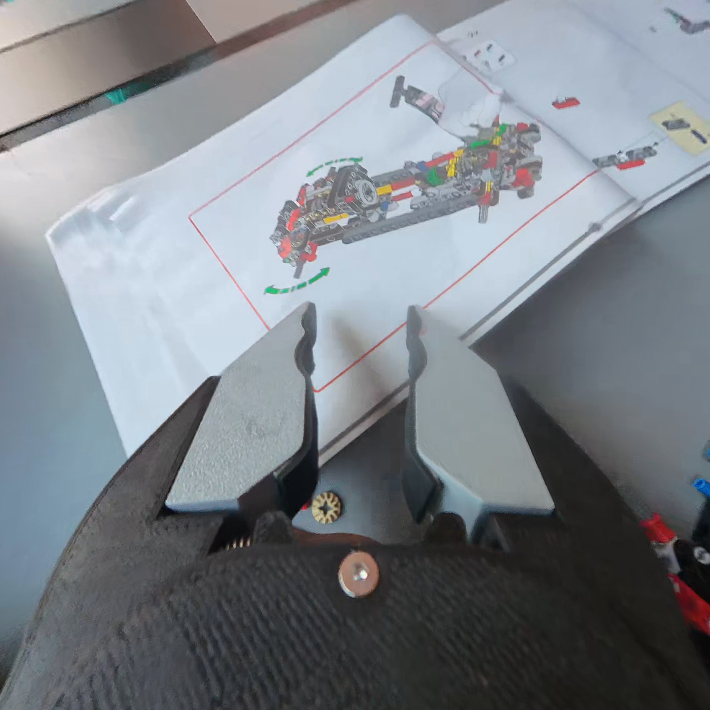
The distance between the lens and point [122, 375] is 0.178 m.
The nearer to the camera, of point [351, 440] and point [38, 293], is point [351, 440].
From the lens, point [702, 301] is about 0.168 m away.
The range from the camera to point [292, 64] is 0.239 m.
